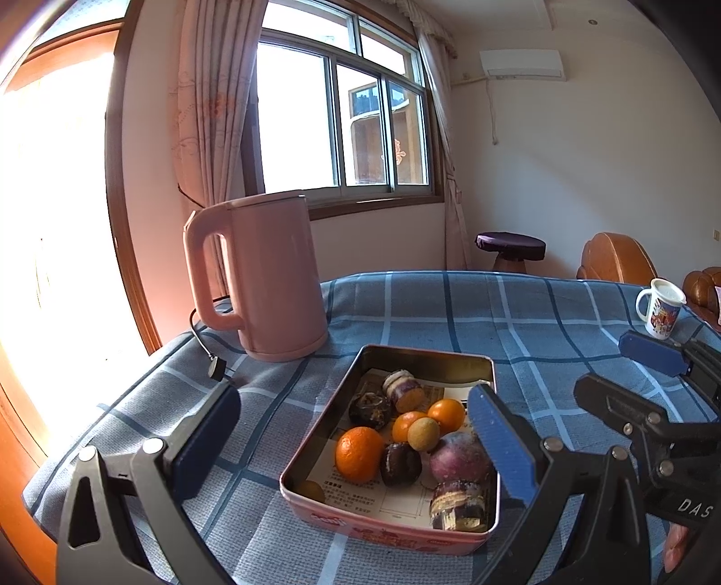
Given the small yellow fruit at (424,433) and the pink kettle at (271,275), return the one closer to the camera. the small yellow fruit
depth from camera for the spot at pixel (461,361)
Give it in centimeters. ~28.5 cm
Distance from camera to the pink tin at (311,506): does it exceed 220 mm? no
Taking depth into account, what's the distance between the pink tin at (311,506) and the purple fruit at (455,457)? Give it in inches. ~4.2 in
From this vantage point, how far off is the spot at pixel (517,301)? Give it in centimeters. ~42.4 cm
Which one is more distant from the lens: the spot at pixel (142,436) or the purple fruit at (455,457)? the spot at pixel (142,436)
